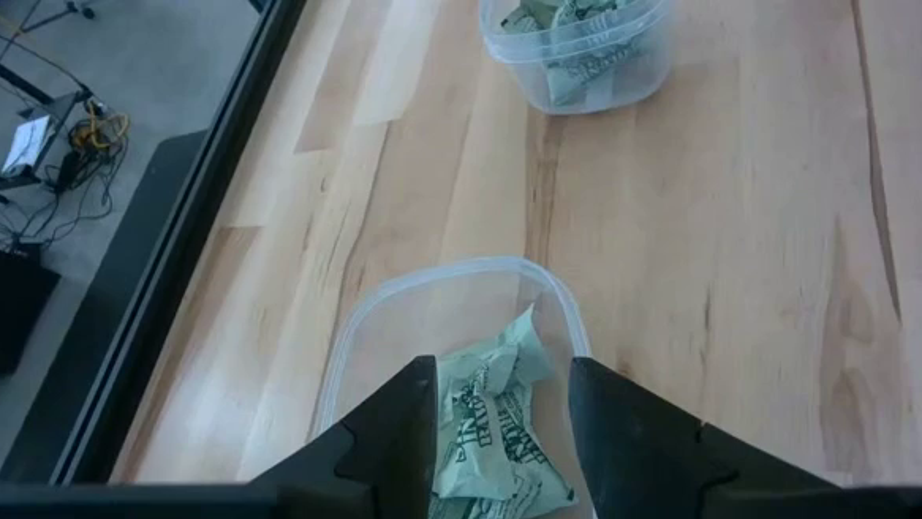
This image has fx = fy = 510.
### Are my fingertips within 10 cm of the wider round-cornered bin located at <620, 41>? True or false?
False

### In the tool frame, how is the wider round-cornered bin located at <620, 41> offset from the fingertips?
Right: 5.6 cm, then up: 7.9 cm, then forward: 13.4 cm

